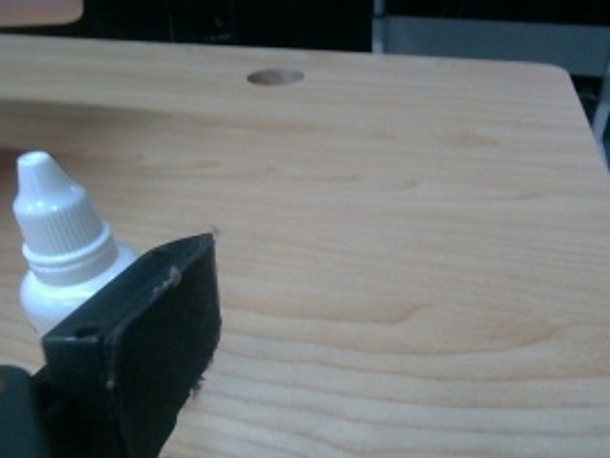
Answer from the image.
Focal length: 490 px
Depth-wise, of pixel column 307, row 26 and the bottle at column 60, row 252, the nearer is the bottle at column 60, row 252.
